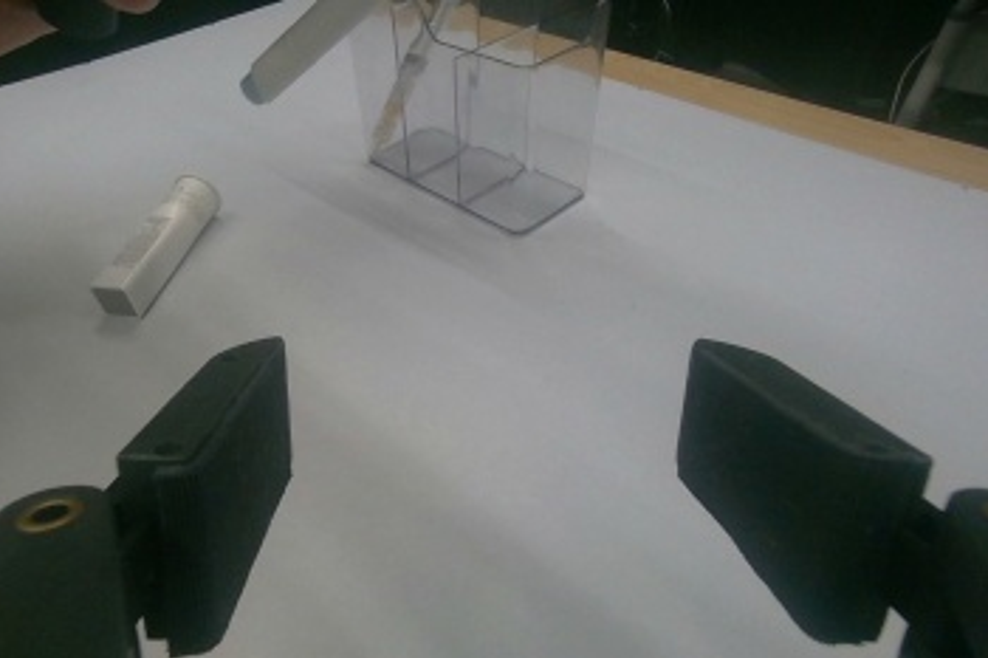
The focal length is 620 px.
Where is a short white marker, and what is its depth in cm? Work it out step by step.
Position in the image: (128, 286)
Edges: (138, 232), (177, 264)
Apparent span = sqrt((177 - 138)**2 + (264 - 232)**2) = 50 px
Real span ~ 2.4 cm
Distance = focal length * real span / apparent span = 620 * 2.4 / 50 = 29.8 cm
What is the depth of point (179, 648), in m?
0.071
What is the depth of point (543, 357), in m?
0.255
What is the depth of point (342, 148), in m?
0.400
